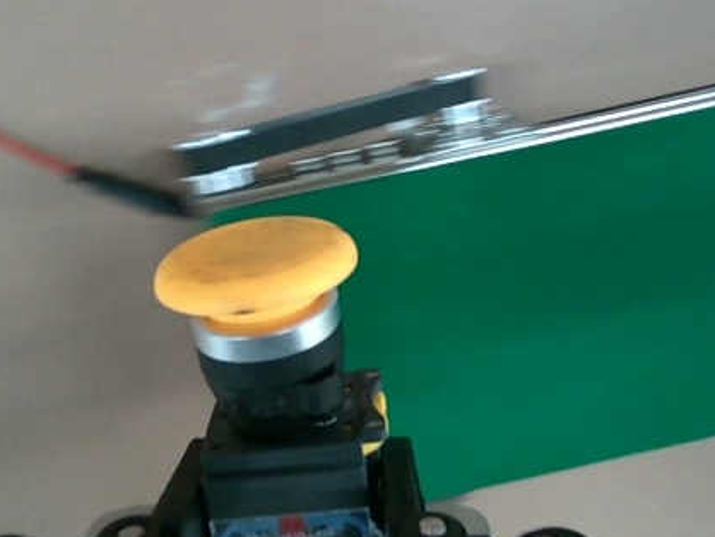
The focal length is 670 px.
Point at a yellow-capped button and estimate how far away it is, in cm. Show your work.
Pixel: (252, 276)
Opposite edges: (156, 276), (348, 276)
Size in the image = 348 − 156 = 192 px
Real size ≈ 3.5 cm
Distance = focal length × real size ÷ size in the image = 670 × 3.5 ÷ 192 = 12.2 cm
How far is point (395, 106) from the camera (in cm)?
26.3
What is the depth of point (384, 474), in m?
0.140
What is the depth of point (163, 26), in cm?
29.3
